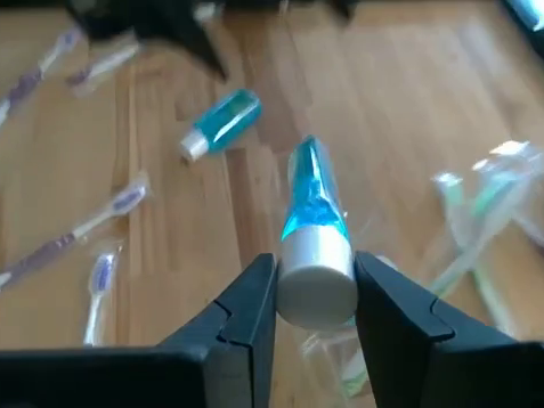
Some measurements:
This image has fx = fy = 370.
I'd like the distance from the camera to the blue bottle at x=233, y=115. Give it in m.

I'd estimate 0.352 meters.

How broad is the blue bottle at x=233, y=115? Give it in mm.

Looks like 37 millimeters.

